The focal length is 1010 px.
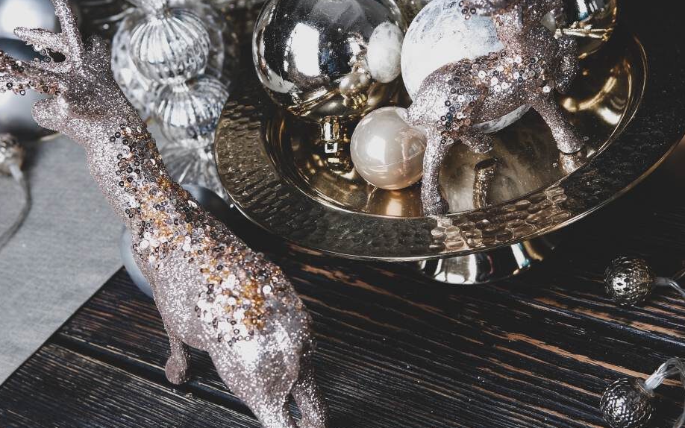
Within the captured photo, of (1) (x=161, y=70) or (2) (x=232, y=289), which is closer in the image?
(2) (x=232, y=289)

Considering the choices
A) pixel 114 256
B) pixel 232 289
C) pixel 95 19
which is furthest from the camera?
pixel 95 19

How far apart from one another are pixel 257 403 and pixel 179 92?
0.42m

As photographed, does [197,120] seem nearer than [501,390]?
No

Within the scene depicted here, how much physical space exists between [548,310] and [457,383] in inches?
3.5

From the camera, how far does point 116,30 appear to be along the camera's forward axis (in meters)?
1.09

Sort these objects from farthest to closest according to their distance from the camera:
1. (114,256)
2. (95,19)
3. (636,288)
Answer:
(95,19) > (114,256) > (636,288)

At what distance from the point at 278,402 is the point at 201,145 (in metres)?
0.41

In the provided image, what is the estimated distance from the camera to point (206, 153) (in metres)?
0.93

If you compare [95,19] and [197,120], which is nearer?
[197,120]

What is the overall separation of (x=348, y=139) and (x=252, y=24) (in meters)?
0.35

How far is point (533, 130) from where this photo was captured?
2.38ft

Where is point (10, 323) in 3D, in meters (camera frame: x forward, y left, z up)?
(0.82, 0.27, -0.09)

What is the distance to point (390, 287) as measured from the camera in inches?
30.1

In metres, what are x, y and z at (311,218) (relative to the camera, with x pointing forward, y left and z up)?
(0.67, 0.02, 0.00)

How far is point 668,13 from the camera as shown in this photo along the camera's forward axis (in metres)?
0.76

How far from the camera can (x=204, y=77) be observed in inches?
37.8

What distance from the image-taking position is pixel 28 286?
0.86m

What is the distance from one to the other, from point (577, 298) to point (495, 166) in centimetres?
11

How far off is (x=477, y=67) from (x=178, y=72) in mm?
362

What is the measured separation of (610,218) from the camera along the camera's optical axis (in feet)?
2.50

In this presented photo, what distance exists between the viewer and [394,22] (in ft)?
2.41

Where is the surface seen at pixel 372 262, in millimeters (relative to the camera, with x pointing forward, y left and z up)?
(788, -24, -38)
